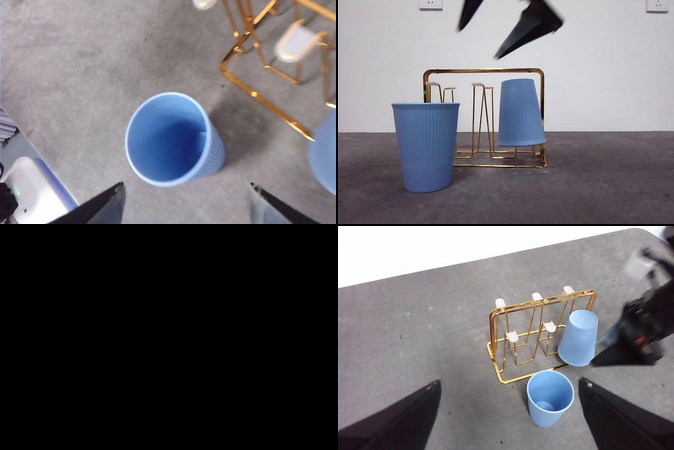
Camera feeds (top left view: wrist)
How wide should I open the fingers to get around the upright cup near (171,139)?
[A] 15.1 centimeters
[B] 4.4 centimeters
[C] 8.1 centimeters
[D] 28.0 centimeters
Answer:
C
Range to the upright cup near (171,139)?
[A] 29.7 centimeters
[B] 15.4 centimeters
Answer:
A
